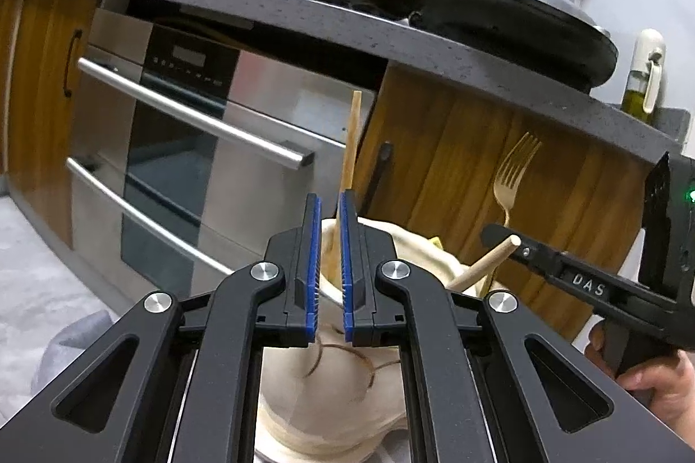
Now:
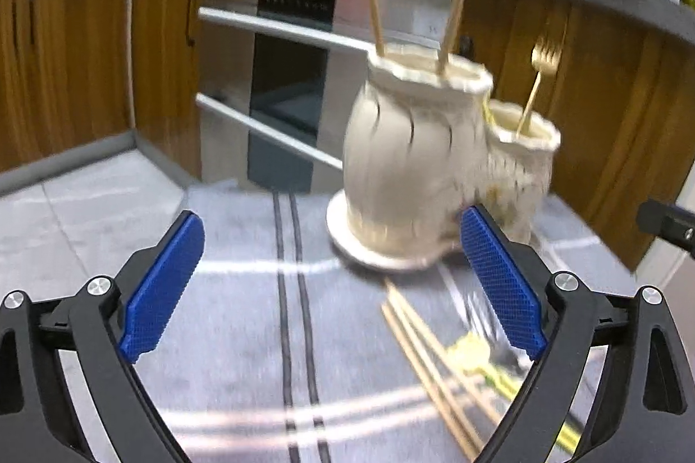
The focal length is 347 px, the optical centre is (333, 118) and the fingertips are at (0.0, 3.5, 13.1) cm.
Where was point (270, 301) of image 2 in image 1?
out of view
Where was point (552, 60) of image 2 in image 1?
[512, 191]
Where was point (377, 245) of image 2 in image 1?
[299, 448]
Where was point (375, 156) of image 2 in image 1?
[306, 392]
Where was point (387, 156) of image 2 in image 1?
[319, 396]
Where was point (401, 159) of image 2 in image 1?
[329, 401]
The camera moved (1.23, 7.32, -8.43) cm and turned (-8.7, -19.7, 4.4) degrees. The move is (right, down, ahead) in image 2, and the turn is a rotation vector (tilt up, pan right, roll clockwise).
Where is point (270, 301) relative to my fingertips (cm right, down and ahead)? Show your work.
Same point in image 1: out of view, so can't triangulate
Depth by eye ≈ 20.1 cm
Right of the camera ≈ -4.2 cm
Down from the camera ≈ 11.9 cm
Offset = (right, down, depth) − fingertips = (-4.2, 11.9, 20.1) − (0.0, 3.5, 13.1) = (-4.2, 8.4, 7.0) cm
Between the fingers? no
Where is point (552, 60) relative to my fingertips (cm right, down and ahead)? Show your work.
Same point in image 1: (512, 191)
Lens distortion: too large to triangulate
Depth by eye ≈ 27.1 cm
Right of the camera ≈ 20.2 cm
Down from the camera ≈ -5.4 cm
Offset = (right, down, depth) − fingertips = (20.2, -5.4, 27.1) − (0.0, 3.5, 13.1) = (20.2, -8.9, 14.0) cm
Between the fingers? no
